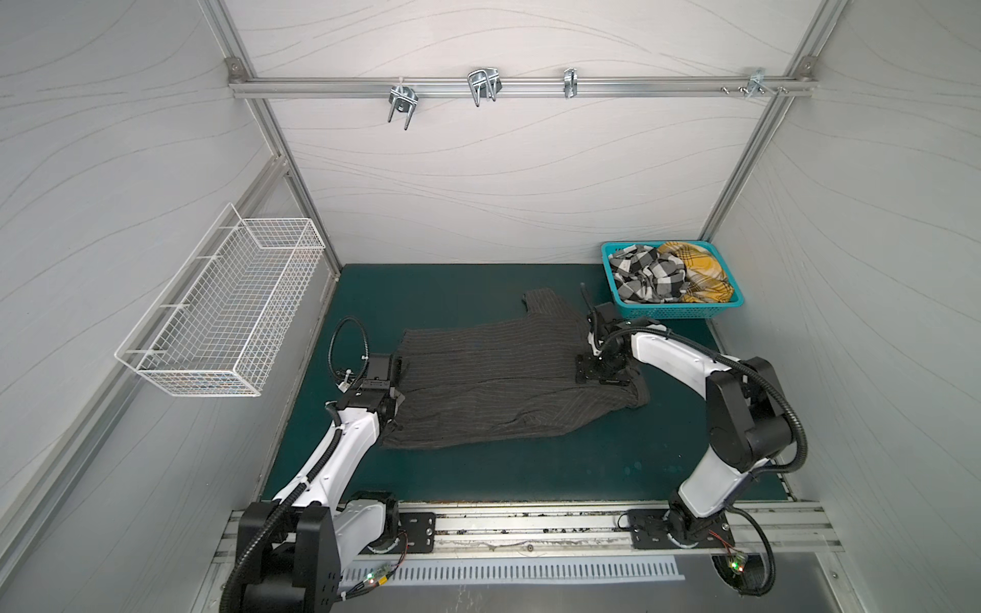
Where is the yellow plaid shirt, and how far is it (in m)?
(706, 280), 1.053 m
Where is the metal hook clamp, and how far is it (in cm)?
(402, 97), 81.1 cm
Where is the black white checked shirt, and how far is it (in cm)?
(643, 274), 111.8 cm
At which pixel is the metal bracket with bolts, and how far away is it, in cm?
(756, 81), 78.8 cm
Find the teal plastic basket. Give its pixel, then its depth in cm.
(685, 279), 105.4 cm
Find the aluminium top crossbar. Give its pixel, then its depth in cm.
(237, 86), 78.8 cm
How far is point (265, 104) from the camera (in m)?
0.859
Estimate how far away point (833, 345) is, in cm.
75.5
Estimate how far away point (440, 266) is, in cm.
124.7
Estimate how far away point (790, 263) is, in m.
0.867
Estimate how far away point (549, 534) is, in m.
0.764
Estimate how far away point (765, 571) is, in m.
0.716
